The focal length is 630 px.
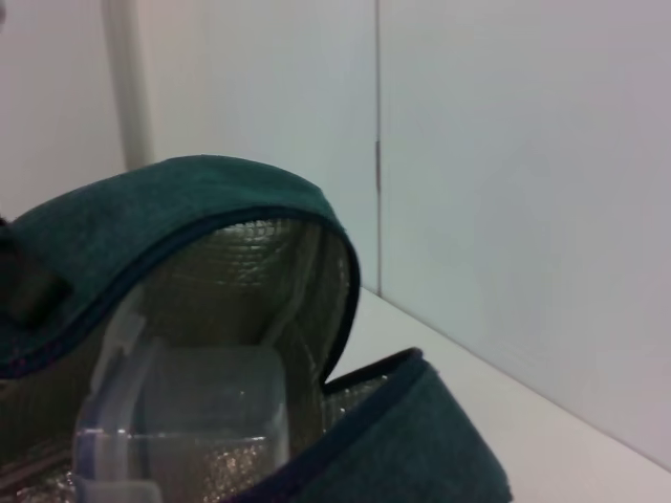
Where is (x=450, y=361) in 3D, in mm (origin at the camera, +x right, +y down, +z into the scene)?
(83, 83, 492)

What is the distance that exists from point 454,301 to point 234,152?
41.9 centimetres

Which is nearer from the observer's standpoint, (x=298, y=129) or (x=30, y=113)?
(x=298, y=129)

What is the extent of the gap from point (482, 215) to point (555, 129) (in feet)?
0.29

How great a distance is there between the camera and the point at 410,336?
0.53m

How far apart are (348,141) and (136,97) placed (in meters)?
0.65

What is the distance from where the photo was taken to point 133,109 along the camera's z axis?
112.3cm

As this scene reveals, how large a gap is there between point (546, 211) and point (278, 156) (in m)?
0.38

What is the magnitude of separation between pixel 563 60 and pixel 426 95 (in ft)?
0.41

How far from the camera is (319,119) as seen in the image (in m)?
0.61

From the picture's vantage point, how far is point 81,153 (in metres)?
1.14

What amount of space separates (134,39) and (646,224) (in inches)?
36.37

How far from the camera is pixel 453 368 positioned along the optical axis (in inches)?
19.00

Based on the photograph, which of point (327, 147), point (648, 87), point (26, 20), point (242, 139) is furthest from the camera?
point (26, 20)

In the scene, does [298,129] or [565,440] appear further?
[298,129]

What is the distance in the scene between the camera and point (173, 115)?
38.22 inches

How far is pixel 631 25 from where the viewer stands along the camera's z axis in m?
0.32

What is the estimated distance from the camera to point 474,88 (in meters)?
0.43

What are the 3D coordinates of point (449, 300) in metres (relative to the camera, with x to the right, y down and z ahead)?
(0.084, 0.036, 0.501)

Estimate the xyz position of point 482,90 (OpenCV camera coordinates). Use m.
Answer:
(0.092, -0.108, 0.420)

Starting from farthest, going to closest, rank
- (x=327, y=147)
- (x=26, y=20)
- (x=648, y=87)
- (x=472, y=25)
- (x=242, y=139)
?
(x=26, y=20) > (x=242, y=139) > (x=327, y=147) > (x=472, y=25) > (x=648, y=87)

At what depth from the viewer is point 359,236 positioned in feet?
1.95

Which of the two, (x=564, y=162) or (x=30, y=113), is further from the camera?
(x=30, y=113)
